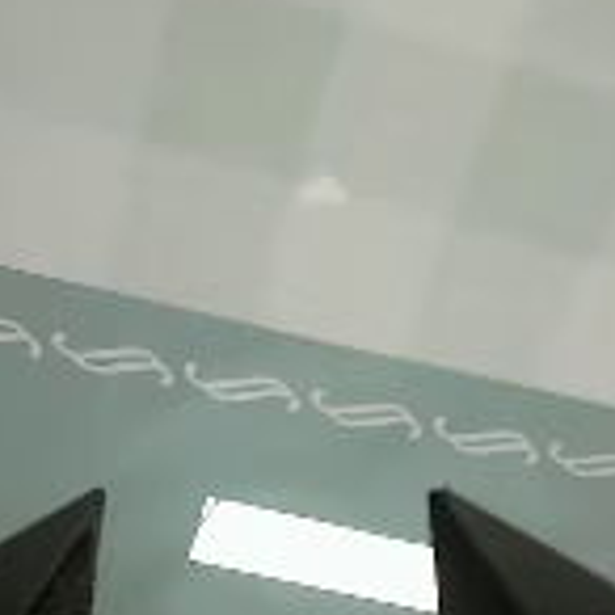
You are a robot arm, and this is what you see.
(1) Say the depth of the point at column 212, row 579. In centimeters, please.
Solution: 28.6
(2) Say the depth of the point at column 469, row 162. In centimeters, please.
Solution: 23.8
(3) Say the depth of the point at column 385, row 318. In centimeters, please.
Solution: 25.4
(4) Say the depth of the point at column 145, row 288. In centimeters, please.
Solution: 24.5
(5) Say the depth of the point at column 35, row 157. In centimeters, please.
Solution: 22.8
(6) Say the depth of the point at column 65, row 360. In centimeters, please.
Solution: 25.1
